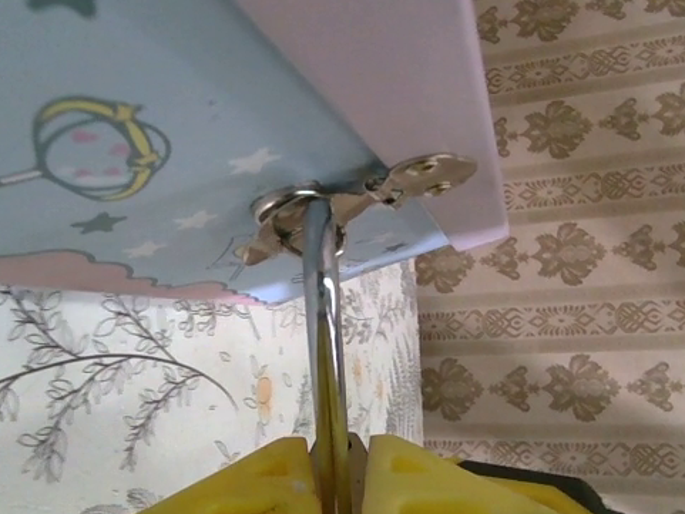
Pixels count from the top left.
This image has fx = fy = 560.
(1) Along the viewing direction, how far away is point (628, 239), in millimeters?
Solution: Around 584 millimeters.
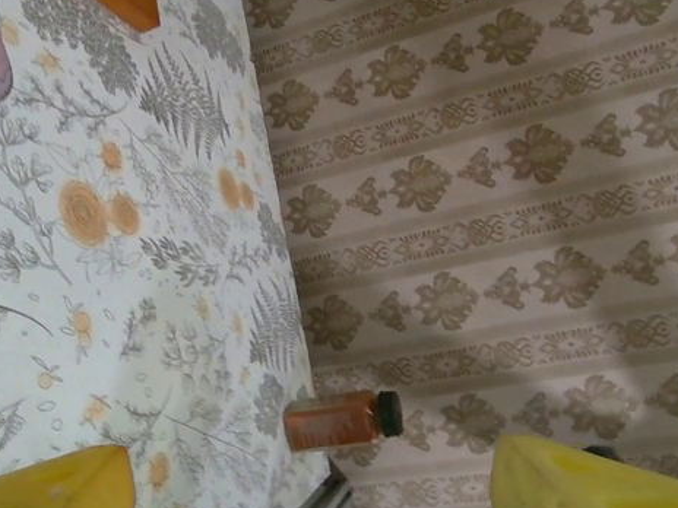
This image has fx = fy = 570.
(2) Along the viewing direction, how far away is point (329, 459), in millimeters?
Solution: Around 677 millimeters.
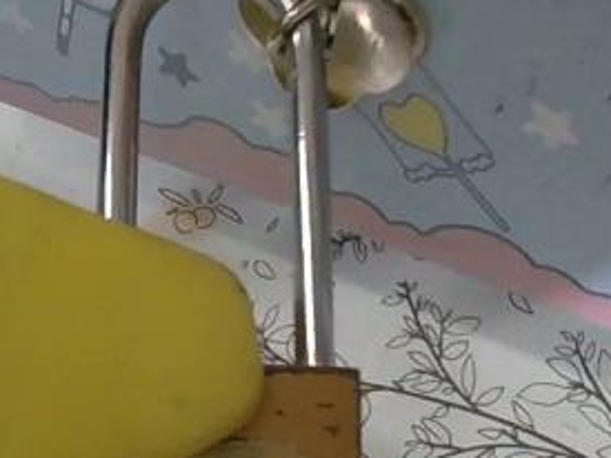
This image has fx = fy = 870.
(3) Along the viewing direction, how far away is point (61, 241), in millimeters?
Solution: Around 71 millimeters.
